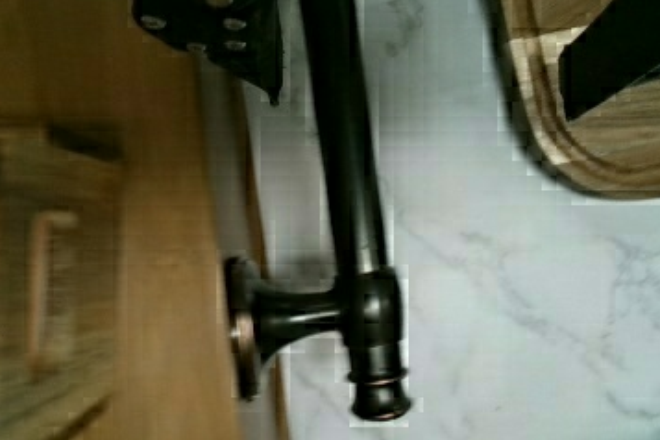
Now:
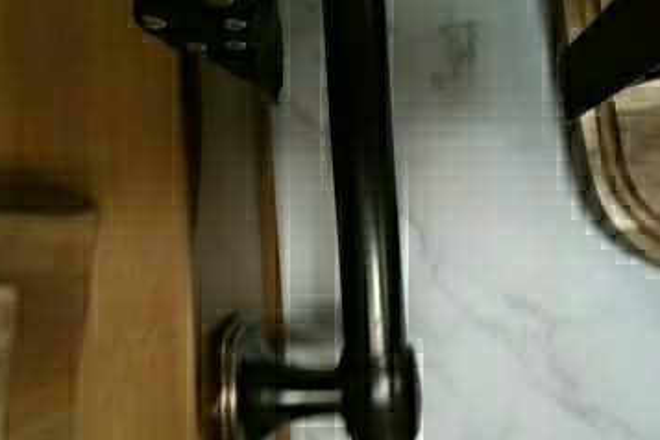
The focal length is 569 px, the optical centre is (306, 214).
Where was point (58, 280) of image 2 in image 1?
[103, 214]
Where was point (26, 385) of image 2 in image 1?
[87, 302]
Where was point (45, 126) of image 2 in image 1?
[70, 89]
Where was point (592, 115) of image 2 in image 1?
[525, 69]
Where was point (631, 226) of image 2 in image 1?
[564, 161]
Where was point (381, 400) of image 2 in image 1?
[375, 311]
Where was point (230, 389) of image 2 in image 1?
[245, 315]
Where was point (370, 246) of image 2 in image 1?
[354, 181]
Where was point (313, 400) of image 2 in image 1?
[313, 319]
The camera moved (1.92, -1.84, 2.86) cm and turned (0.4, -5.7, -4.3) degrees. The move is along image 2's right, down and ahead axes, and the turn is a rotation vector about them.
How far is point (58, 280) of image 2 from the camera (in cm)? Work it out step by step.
Match in image 1: (103, 214)
Lens distortion: small
With the camera's turn undone = (103, 214) rotated by (-0.4, 5.7, 4.3) degrees = (165, 205)
Disparity in x = 165 - 58 = 107 px
Pixels from centre = 165 - 306 = -141 px
Depth = (focal length · move right - pixels from centre · move ahead) / disparity = (569 · 1.92 - (-141) · 2.86) / 107 = (1092.48 - (-403.26)) / 107 = 1495.74 / 107 = 14.0 cm
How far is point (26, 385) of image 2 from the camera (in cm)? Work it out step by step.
Match in image 1: (87, 302)
Lens distortion: small
With the camera's turn undone = (87, 302) rotated by (-0.4, 5.7, 4.3) degrees = (144, 289)
Disparity in x = 144 - 26 = 118 px
Pixels from centre = 144 - 306 = -162 px
Depth = (focal length · move right - pixels from centre · move ahead) / disparity = (569 · 1.92 - (-162) · 2.86) / 118 = (1092.48 - (-463.32)) / 118 = 1555.8 / 118 = 13.2 cm
